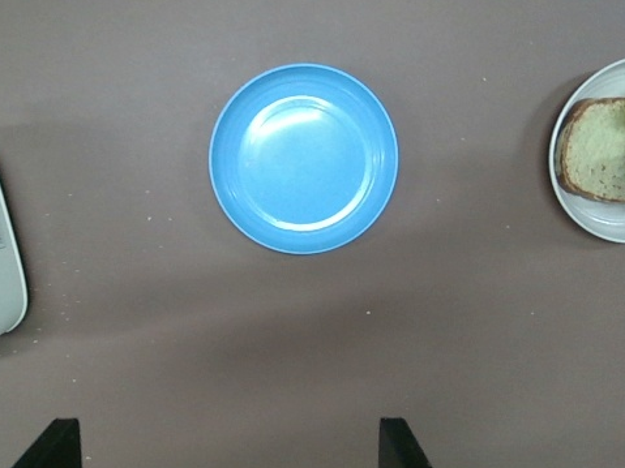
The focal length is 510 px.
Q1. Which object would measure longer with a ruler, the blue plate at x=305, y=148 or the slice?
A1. The blue plate.

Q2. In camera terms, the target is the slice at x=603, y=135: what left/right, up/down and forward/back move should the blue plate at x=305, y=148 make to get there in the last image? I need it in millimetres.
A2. 318 millimetres to the right, 13 millimetres up, 12 millimetres back.

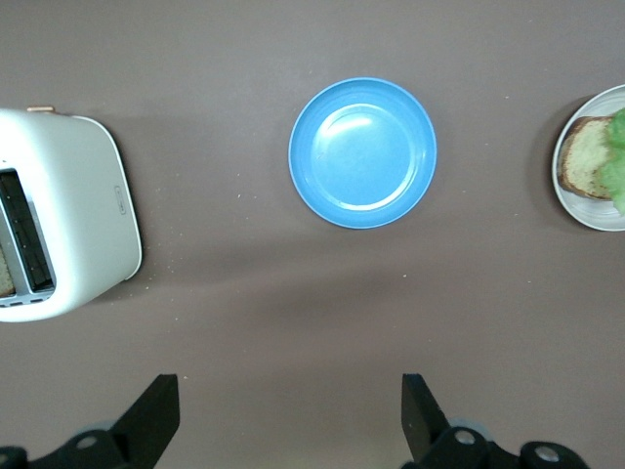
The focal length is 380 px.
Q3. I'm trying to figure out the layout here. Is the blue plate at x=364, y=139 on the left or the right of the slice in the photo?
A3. Left.

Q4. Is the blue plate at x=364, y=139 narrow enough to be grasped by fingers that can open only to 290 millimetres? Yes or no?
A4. Yes.

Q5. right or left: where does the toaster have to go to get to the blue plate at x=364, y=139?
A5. Right.

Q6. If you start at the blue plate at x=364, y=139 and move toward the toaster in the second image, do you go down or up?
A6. Down.

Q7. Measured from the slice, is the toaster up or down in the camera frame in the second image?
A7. Down.

